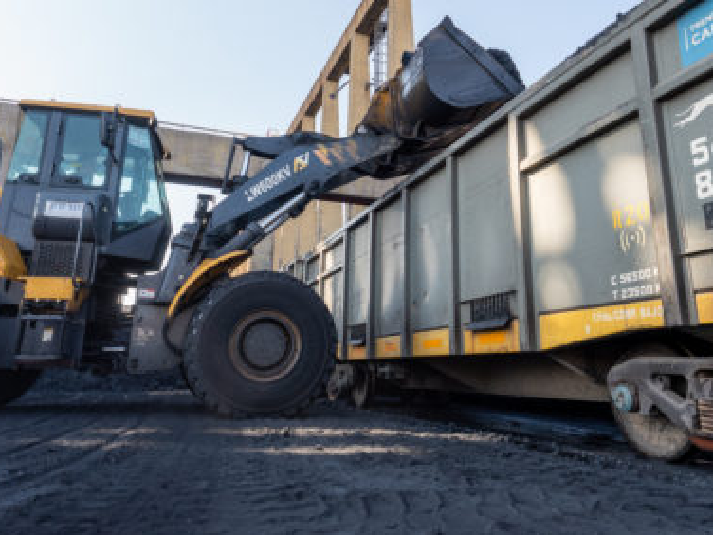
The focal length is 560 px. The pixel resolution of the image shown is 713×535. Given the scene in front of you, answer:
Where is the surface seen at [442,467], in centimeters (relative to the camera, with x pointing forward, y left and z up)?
(265, -40, -89)

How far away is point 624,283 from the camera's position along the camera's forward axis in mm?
2864

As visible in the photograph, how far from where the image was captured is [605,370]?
335cm

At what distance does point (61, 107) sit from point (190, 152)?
8117mm

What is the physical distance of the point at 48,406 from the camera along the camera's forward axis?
6.11 m

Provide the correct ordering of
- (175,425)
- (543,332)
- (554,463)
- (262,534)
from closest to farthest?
(262,534), (554,463), (543,332), (175,425)

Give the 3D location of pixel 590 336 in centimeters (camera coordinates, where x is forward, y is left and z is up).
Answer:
(306, -128, -36)

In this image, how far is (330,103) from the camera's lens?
48.1 feet

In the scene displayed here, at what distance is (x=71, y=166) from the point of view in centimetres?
519

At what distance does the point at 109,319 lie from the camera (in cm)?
565

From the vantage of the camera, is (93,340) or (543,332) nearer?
(543,332)

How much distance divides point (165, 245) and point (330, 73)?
988 cm

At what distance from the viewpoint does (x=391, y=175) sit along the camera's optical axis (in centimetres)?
556

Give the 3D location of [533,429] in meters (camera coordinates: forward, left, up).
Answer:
(4.47, -1.40, -1.24)

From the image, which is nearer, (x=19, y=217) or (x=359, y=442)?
(x=359, y=442)

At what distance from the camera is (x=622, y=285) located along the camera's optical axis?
2.88m

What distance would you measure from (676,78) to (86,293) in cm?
462

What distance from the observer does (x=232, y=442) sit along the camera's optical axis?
3.41 m

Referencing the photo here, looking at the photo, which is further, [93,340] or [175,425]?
[93,340]

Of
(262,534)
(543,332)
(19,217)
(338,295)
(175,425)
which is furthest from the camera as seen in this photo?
(338,295)

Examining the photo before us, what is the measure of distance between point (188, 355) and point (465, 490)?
2.80m

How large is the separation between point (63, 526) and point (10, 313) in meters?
3.67

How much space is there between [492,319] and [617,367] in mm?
1037
